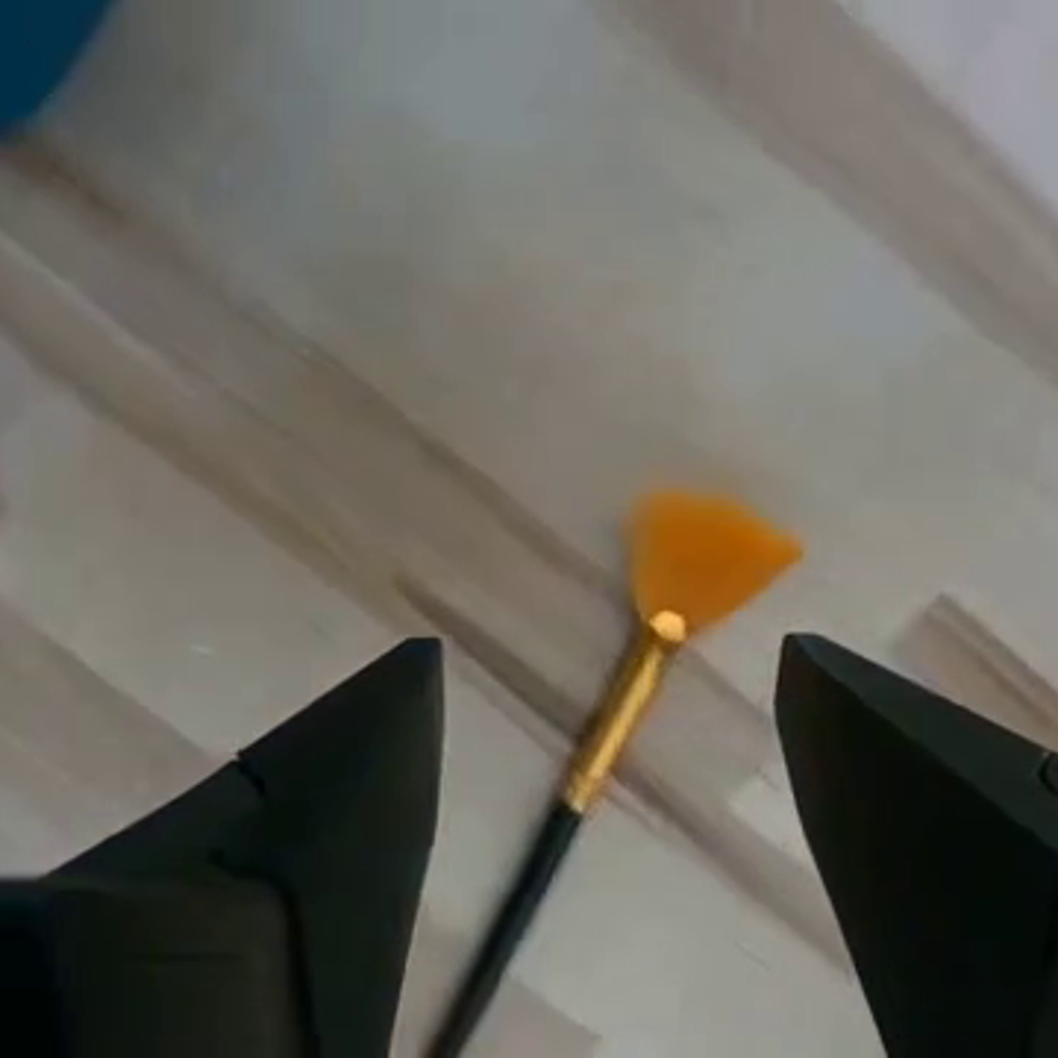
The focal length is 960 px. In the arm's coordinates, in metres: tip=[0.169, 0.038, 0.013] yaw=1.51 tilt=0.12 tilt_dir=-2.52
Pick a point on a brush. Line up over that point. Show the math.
Brush: pixel (712, 553)
Where the gripper would land: (632, 610)
Gap right in the image ≈ 0.010 m
Gap up in the image ≈ 0.009 m
Image right, in the arm's axes = (cos(yaw), sin(yaw)) = (cos(1.51), sin(1.51)) = (0.061, 0.998)
Image up, in the arm's axes = (-sin(yaw), cos(yaw)) = (-0.998, 0.061)
Move = gap right * image right + gap up * image up = 0.010 * (0.061, 0.998) + 0.009 * (-0.998, 0.061) = (-0.008, 0.011) m
New position = tip + move = (0.169, 0.038) + (-0.008, 0.011) = (0.161, 0.049) m
Distance to move = sqrt((-0.008)^2 + 0.011^2) = 0.014 m
Lined up before moving (within 0.02 m)? 0.014 < 0.02, so yes
